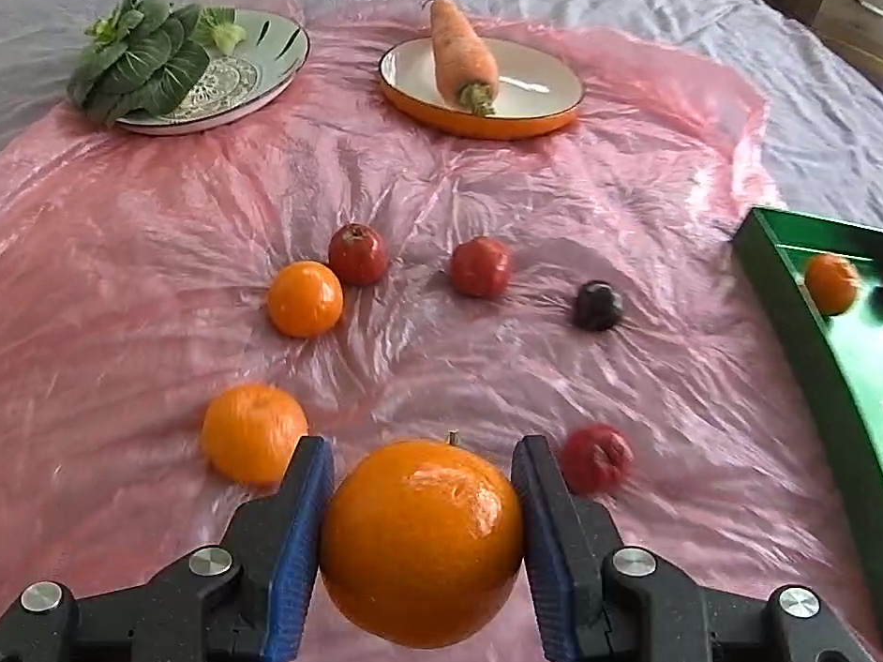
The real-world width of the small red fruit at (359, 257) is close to 3.1 centimeters.
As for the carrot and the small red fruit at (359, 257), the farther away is the carrot.
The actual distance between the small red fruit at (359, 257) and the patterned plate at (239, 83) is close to 24.9 centimeters.
